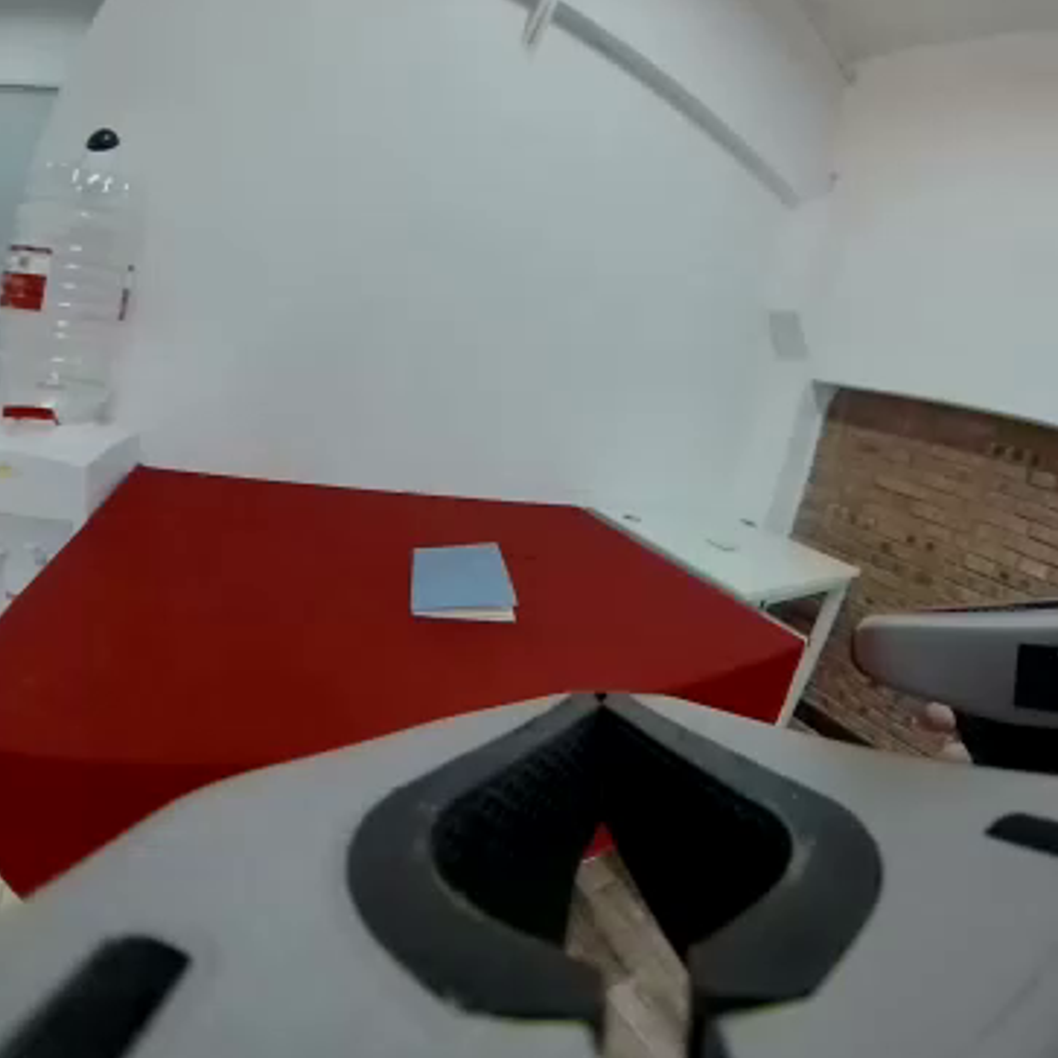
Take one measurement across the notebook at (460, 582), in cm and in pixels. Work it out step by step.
Physical span ≈ 15.4 cm
Edges: (412, 582), (511, 582)
Span in pixels = 511 - 412 = 99 px
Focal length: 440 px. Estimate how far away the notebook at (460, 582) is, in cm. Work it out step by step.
Depth = focal length · physical span / span in pixels = 440 · 15.4 / 99 = 68.4 cm
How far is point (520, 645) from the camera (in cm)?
57.4
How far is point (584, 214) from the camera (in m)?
1.14
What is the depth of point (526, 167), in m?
1.01
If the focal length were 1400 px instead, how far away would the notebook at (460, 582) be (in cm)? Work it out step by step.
Depth = focal length · physical span / span in pixels = 1400 · 15.4 / 99 = 217.8 cm
